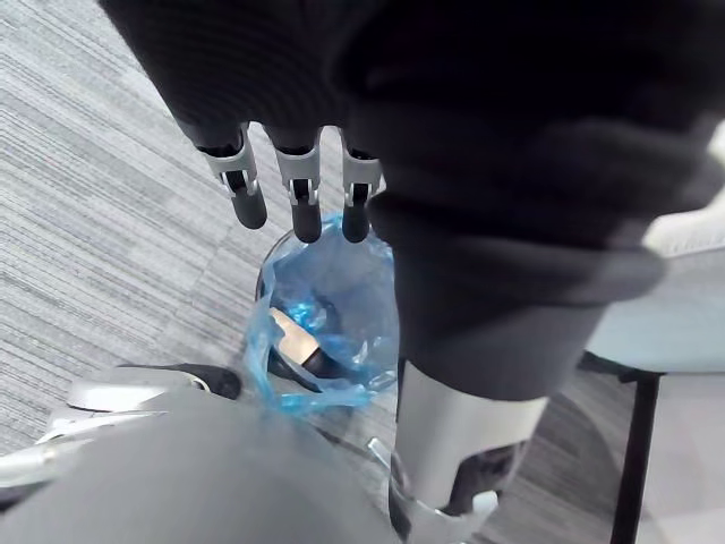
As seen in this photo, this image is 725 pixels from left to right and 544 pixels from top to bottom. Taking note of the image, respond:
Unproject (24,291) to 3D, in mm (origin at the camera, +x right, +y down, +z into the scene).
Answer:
(-476, 12, 469)

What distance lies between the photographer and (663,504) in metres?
0.783

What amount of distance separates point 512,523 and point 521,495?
52mm

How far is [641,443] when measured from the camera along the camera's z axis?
83.7cm

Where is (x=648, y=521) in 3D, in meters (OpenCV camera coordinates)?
(0.643, 0.554, 0.792)

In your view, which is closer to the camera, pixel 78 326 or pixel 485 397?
pixel 485 397

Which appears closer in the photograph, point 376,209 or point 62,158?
point 376,209

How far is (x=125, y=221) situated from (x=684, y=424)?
4.092 feet

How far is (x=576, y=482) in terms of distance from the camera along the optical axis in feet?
2.454

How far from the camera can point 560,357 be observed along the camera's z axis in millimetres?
72

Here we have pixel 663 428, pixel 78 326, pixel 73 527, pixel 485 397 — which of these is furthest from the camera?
pixel 663 428

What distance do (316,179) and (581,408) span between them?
2.874ft

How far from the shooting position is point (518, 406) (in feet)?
0.249

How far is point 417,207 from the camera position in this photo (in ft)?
0.201

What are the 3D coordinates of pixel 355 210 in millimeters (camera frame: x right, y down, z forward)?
(-8, -35, 165)

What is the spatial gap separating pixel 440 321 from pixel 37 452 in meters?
0.189

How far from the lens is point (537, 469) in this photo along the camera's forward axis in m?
0.716

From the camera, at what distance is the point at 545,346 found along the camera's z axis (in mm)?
68

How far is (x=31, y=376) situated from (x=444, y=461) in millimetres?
605

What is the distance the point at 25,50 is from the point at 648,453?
147.3 centimetres

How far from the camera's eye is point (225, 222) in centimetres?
58.3

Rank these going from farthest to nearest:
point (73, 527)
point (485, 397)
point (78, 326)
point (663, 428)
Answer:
point (663, 428) > point (78, 326) > point (73, 527) > point (485, 397)
